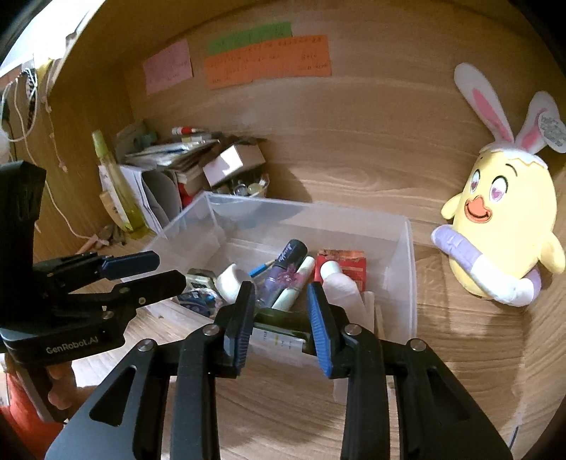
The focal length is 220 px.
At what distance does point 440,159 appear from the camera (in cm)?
23.0

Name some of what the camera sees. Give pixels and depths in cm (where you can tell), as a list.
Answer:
- red packet [341,264]
- clear plastic bin [304,208]
- white label [276,339]: 14.3 cm
- purple tube [288,262]: 23.8 cm

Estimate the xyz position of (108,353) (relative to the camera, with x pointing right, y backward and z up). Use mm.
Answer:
(-214, -181, -149)

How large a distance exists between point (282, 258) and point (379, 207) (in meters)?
0.188

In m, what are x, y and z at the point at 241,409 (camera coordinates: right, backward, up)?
(-0.033, -0.144, -0.152)

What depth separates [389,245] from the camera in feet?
0.742

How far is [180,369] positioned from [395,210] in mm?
345

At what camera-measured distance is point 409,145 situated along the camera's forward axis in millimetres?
243

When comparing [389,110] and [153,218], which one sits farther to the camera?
[153,218]

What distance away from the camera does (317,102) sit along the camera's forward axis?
0.859 ft

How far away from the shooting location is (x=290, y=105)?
0.279m

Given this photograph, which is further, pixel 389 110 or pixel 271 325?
pixel 389 110

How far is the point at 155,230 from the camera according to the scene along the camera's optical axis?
1.168 feet

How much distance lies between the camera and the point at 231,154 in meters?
0.292

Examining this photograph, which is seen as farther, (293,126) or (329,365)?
(293,126)

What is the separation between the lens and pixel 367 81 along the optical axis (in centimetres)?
21.4

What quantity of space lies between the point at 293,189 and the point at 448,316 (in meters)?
0.303

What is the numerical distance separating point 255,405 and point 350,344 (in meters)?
0.140
